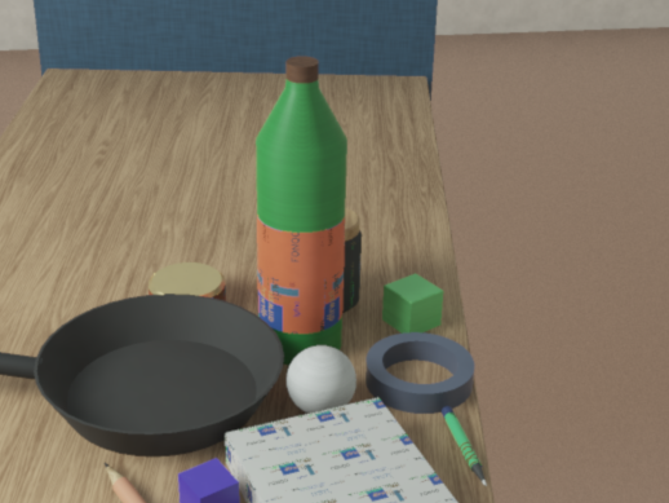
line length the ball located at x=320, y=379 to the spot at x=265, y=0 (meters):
0.978
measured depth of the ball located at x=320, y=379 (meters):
1.046
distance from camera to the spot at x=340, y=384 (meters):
1.051
